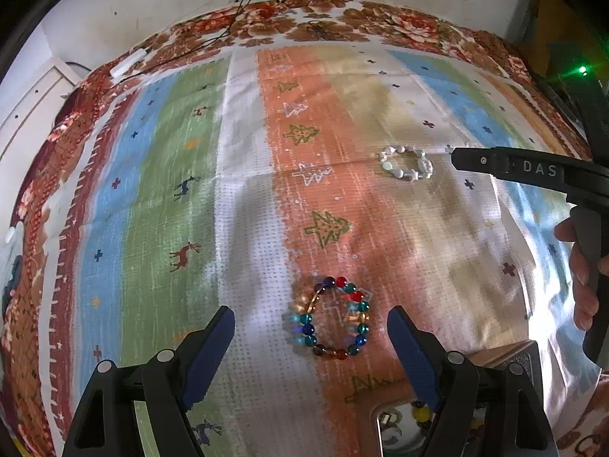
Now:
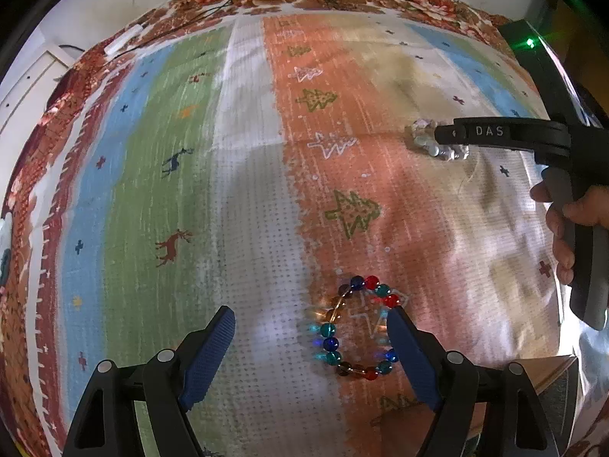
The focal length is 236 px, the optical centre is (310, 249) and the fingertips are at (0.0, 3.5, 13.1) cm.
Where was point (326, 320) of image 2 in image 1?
[305, 311]
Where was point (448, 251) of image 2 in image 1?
[408, 257]
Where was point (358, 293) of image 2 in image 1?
[330, 290]
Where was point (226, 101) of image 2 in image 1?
[225, 135]
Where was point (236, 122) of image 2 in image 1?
[234, 155]
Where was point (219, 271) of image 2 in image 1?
[222, 274]
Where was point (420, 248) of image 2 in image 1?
[382, 255]
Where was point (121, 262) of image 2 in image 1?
[139, 268]
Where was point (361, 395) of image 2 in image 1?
[335, 373]
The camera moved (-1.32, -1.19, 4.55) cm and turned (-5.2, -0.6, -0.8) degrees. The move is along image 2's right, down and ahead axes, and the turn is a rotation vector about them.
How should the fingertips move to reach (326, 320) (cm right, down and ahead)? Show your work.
Match in image 1: (305, 311)
Lens distortion: small
Corrected for the turn = (305, 311) rotated by (5.2, 0.6, 0.8) degrees = (307, 289)
Parallax in y = 289 − 320 = -31 px
Pixels from centre = 289 − 249 = 40 px
Depth = (focal length × move down − pixels from centre × move ahead) / parallax = (236 × (-1.19) − 40 × 4.55) / (-31) = (-280.84 − 182) / (-31) = -462.84 / (-31) = 14.9 cm
Right of the camera = (x − centre x) × depth / focal length = (326 − 310) × 14.9 / 236 = 1.0 cm
Down from the camera = (y − centre y) × depth / focal length = (320 − 249) × 14.9 / 236 = 4.5 cm
Offset = (right, down, depth) − fingertips = (1.0, 4.5, 14.9) − (0.0, 3.5, 13.1) = (1.0, 1.0, 1.8) cm
Between the fingers? maybe
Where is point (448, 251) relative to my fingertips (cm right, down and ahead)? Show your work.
Match in image 1: (408, 257)
Lens distortion: too large to triangulate
Depth by eye ≈ 15.8 cm
Right of the camera ≈ 10.6 cm
Down from the camera ≈ 0.2 cm
Offset = (right, down, depth) − fingertips = (10.6, 0.2, 15.8) − (0.0, 3.5, 13.1) = (10.6, -3.3, 2.7) cm
Between the fingers? no
